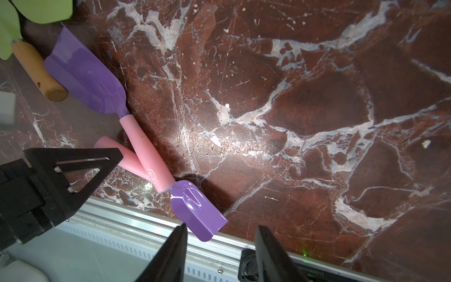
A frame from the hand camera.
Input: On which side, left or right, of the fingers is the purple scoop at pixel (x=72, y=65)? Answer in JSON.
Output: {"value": "left"}
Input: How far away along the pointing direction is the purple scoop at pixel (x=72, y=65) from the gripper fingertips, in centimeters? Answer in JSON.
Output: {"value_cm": 14.1}
